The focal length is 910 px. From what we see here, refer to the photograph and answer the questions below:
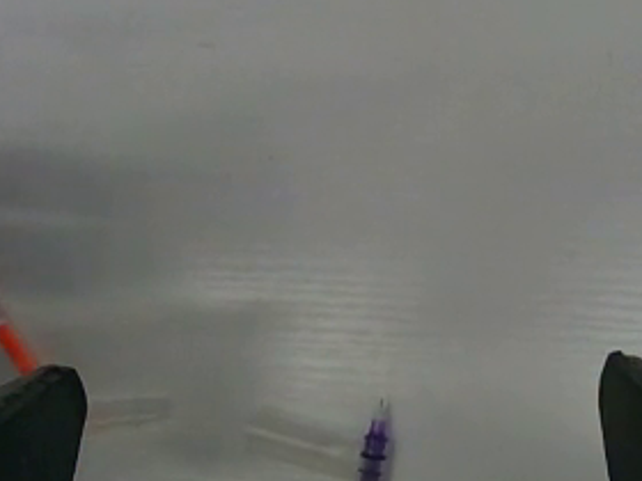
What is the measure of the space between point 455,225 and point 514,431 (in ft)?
0.251

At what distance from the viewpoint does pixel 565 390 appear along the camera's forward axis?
12.22 inches

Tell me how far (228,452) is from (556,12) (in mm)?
203

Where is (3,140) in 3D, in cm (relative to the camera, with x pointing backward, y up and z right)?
(-38.0, 4.1, -13.0)

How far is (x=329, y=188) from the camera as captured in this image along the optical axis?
0.343 metres

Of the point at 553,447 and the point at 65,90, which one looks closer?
the point at 553,447

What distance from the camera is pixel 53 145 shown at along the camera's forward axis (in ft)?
1.228

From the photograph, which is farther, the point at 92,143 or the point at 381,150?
the point at 92,143

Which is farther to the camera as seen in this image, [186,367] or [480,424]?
[186,367]

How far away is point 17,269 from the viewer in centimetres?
36.9

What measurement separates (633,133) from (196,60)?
0.171m

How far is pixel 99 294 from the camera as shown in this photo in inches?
14.13

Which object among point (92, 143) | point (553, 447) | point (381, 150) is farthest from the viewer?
point (92, 143)

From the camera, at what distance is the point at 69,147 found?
372 mm

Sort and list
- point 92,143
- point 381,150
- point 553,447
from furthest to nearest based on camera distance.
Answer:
point 92,143 > point 381,150 > point 553,447

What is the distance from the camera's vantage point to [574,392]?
0.309 m

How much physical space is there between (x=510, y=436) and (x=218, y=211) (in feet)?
0.452

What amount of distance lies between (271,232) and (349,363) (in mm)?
58

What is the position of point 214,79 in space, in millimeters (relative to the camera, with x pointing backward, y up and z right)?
(-362, 64, -42)

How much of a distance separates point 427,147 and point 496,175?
0.028 m

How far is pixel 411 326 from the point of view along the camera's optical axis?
32.7cm

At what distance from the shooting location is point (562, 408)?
31.0 centimetres

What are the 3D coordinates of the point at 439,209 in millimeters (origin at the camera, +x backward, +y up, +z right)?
(-331, 11, 43)
